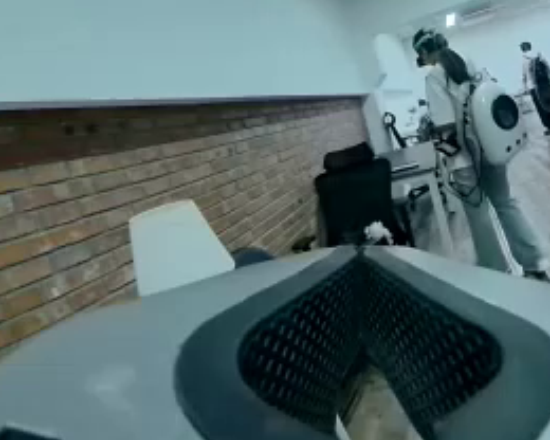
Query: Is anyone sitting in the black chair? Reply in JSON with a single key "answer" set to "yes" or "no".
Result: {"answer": "no"}
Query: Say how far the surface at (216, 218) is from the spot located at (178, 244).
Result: Looks like 2.4 feet.
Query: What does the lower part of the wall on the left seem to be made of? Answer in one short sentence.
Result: It seems to be made of bricks.
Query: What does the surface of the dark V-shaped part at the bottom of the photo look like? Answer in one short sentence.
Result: It is covered in rows of small holes or dimples, like a mesh.
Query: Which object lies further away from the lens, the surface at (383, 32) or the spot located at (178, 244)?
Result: That's the surface at (383, 32).
